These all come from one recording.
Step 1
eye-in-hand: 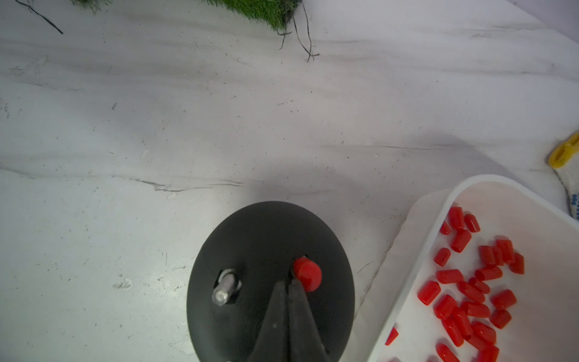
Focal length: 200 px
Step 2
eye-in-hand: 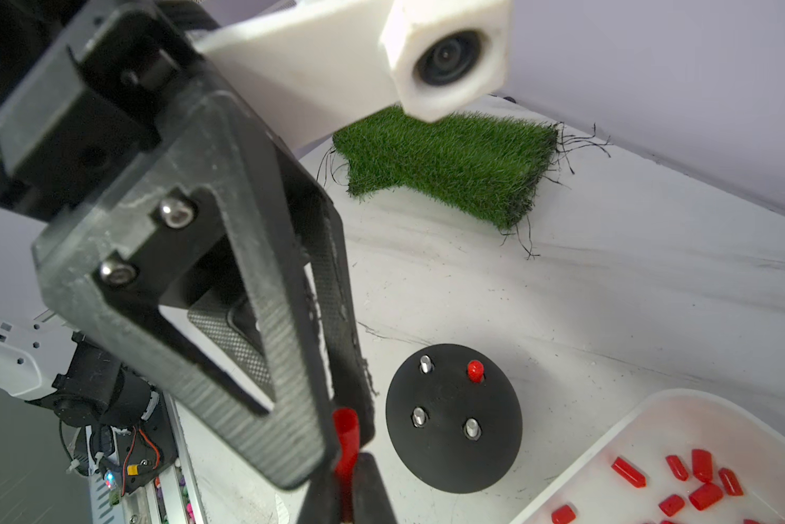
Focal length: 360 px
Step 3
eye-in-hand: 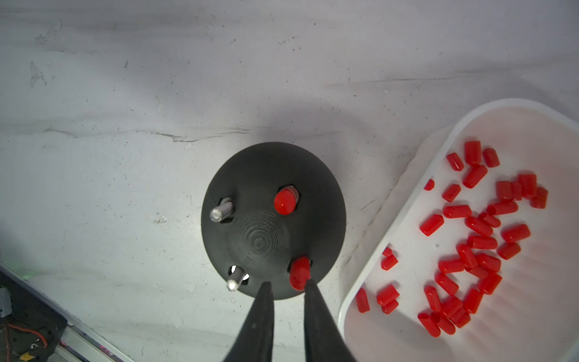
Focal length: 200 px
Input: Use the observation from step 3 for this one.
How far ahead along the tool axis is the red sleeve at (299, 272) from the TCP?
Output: 14 millimetres
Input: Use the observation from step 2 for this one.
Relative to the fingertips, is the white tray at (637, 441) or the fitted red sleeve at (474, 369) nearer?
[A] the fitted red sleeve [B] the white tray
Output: [A] the fitted red sleeve
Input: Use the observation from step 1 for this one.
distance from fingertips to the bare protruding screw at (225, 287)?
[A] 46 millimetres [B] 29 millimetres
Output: [B] 29 millimetres
